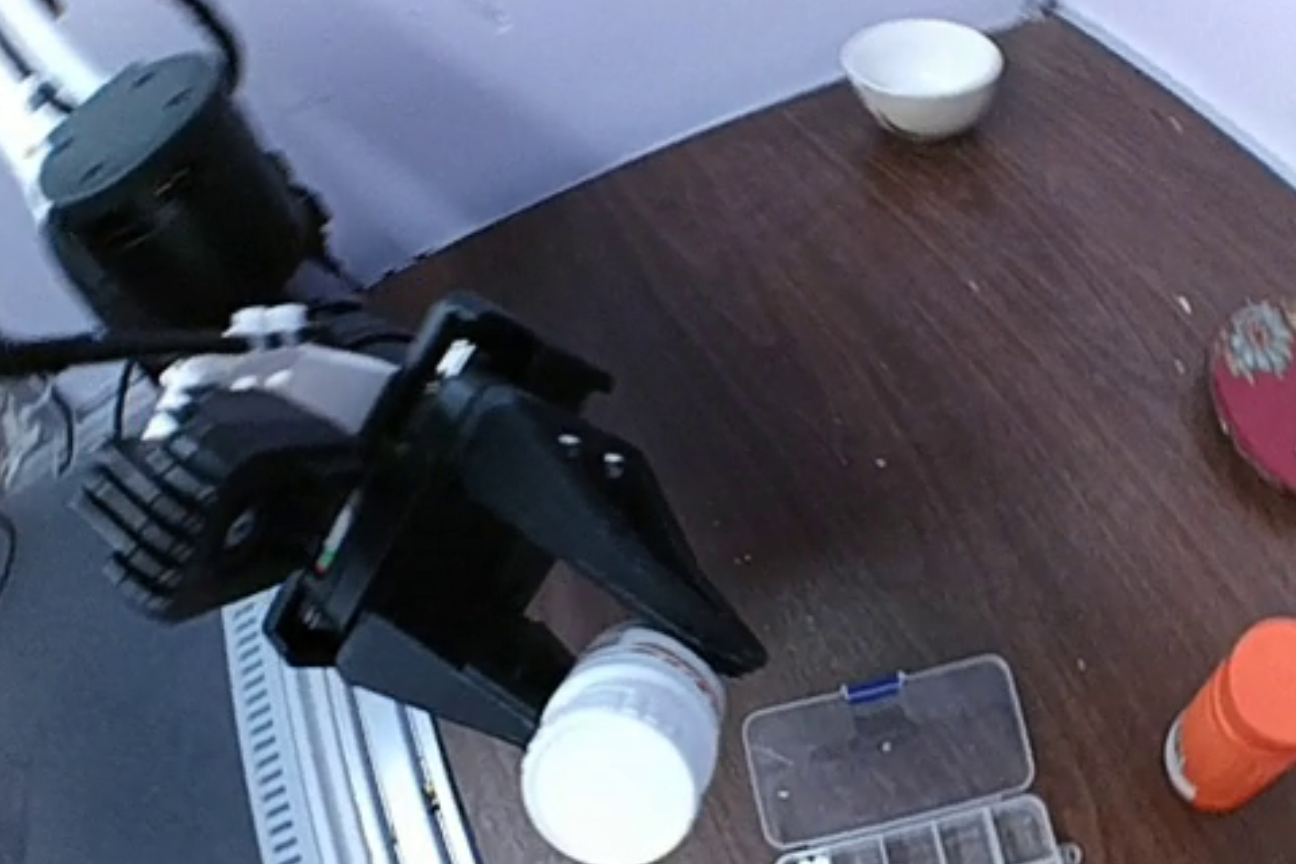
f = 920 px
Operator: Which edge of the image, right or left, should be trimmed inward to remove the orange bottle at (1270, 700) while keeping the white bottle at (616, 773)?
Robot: Right.
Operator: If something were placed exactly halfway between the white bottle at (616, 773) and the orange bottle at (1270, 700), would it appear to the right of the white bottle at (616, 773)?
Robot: Yes.
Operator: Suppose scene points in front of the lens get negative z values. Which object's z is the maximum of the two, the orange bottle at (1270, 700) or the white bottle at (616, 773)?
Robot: The white bottle.
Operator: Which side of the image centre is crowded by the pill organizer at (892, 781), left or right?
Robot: Right.
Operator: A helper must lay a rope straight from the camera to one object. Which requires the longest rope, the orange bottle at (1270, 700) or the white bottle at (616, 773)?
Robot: The orange bottle.
